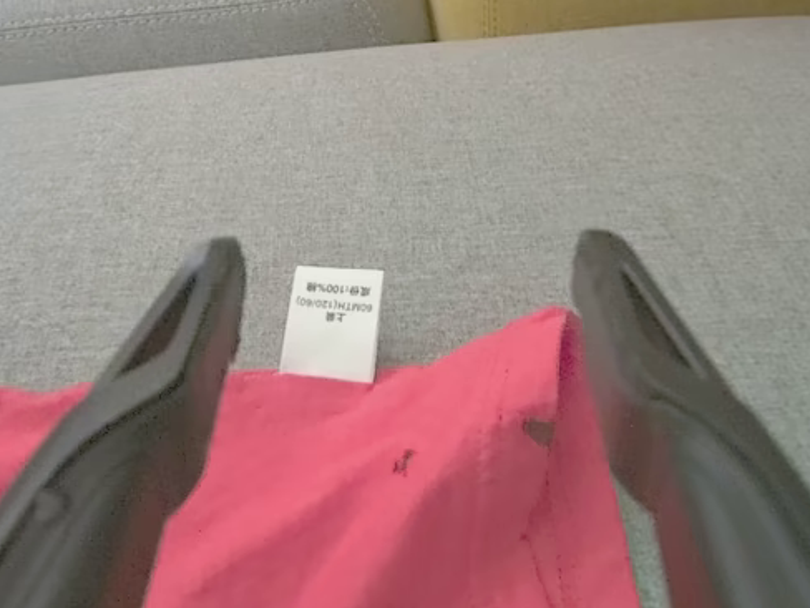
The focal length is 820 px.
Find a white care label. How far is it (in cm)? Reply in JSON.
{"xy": [334, 309], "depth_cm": 23.0}
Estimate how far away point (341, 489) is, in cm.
19.4
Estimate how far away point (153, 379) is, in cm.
8.4
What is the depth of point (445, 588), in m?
0.177
